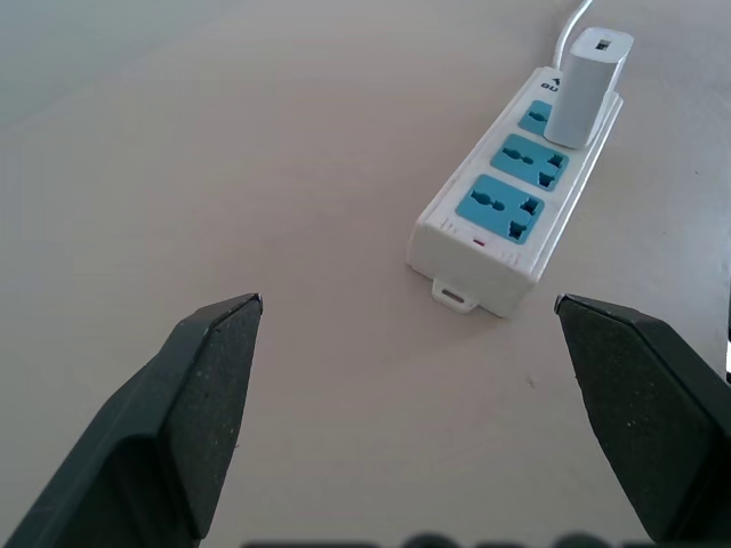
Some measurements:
Query: the depth at point (641, 144)? No need to be exact. Tell me briefly.
Result: From where the picture was taken, point (641, 144) is about 305 mm away.
Query: Does the camera see point (438, 104) from a shorter distance than point (633, 477)?
Result: No.
Query: Estimate how far from the lens point (137, 438) is. No need to be exact. Tell me briefly.
Result: The depth of point (137, 438) is 57 mm.
Query: Is the distance from the camera to point (168, 364) smaller than the distance from the camera to point (457, 314)?
Result: Yes.
Query: Depth of point (602, 378) from the viewer? No need to be exact. Tell me briefly.
Result: From the lens, point (602, 378) is about 86 mm away.
Query: Any idea how far point (438, 104) is from point (641, 144)? No need to be exact. Tell me briefly.
Result: From point (438, 104) to point (641, 144) it is 142 mm.
Query: Please estimate how far point (602, 378) lies from point (168, 364). No need to be exact. Tell me briefly.
Result: The 3D distance between point (602, 378) and point (168, 364) comes to 78 mm.
